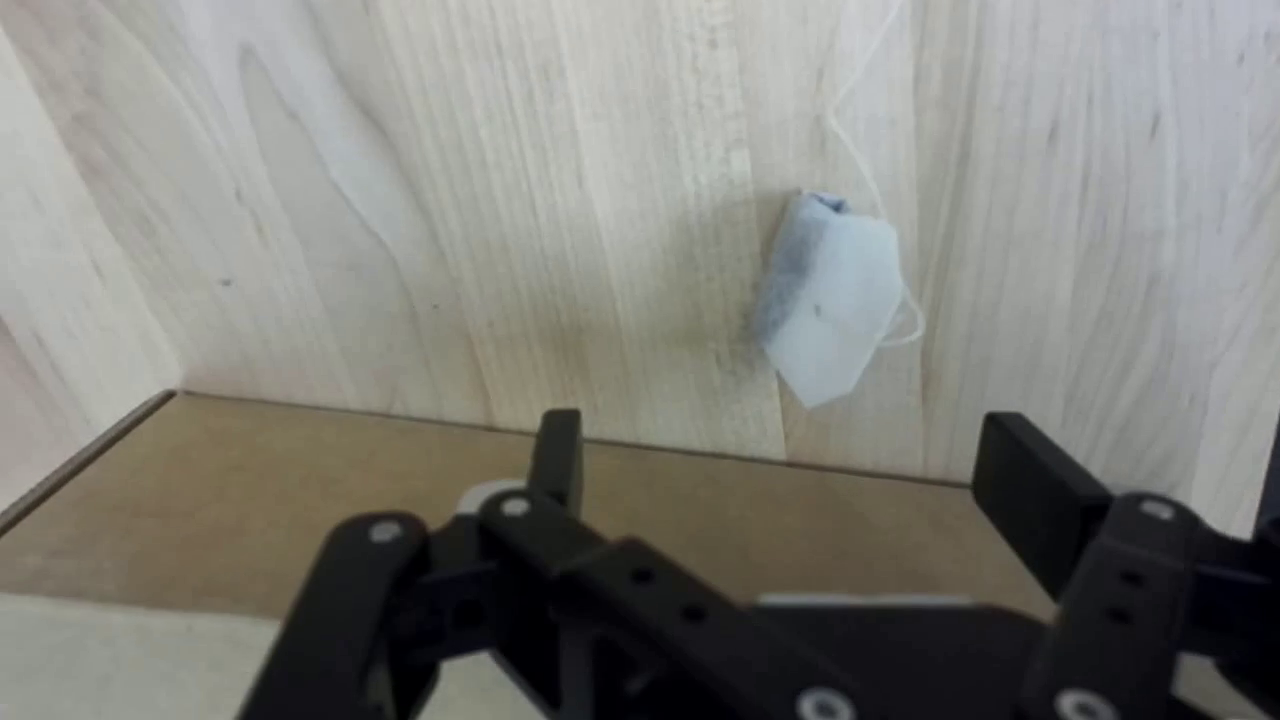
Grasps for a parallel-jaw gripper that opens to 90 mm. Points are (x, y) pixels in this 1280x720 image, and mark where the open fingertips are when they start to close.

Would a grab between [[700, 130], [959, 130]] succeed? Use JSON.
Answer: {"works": false, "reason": "misses"}

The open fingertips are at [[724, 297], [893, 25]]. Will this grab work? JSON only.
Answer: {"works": false, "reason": "slips"}

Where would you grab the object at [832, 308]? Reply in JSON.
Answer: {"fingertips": [[737, 390], [899, 153]]}

